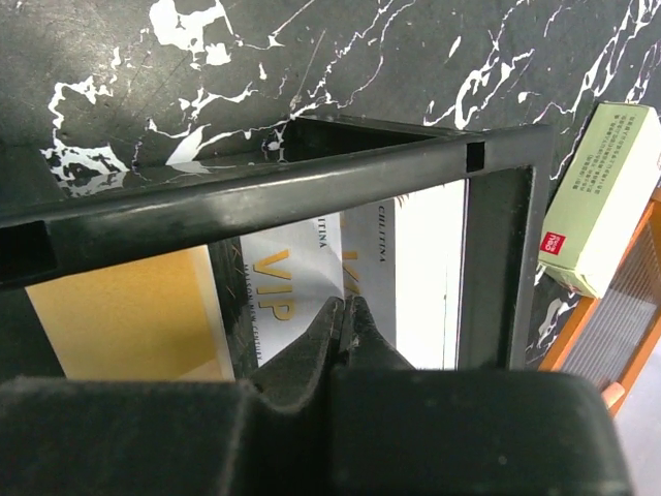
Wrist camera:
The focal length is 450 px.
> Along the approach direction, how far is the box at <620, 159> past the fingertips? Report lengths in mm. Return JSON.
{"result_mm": 129}
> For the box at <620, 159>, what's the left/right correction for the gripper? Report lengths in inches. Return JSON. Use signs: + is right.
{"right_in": 6.3}
